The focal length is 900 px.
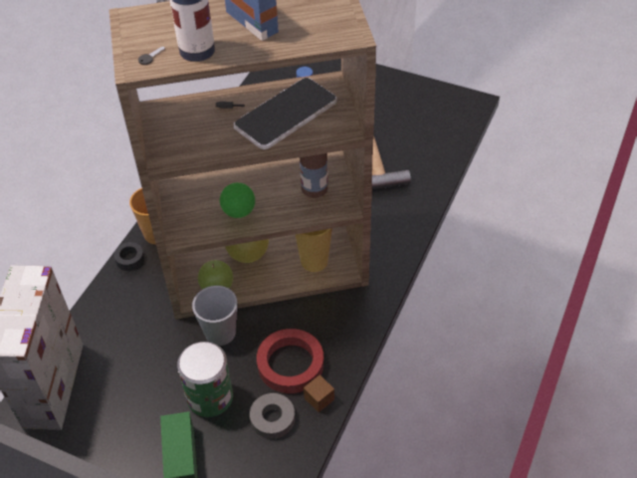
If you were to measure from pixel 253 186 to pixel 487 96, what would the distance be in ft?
2.124

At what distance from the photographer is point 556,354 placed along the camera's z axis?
1.207 metres

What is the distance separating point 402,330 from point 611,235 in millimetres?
737

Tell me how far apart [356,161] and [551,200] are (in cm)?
158.7

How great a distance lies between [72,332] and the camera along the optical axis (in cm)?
145.8

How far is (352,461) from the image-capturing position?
2296 millimetres

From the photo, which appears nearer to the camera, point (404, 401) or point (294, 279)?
point (294, 279)

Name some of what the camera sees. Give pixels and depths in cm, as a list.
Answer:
- phone (285, 113): 134.2 cm

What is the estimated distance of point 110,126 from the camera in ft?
10.215

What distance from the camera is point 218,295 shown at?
1.495 m

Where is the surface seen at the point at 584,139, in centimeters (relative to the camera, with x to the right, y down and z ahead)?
(89.0, -33.1, 301.9)

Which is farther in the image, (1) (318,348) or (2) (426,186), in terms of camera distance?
(2) (426,186)

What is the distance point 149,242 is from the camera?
5.431ft

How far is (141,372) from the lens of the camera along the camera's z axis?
1480 mm

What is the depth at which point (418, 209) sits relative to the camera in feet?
5.558

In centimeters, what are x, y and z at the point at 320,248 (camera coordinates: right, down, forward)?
(0.4, 1.6, 153.3)

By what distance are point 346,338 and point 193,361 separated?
0.924ft

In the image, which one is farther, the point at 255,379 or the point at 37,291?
the point at 255,379
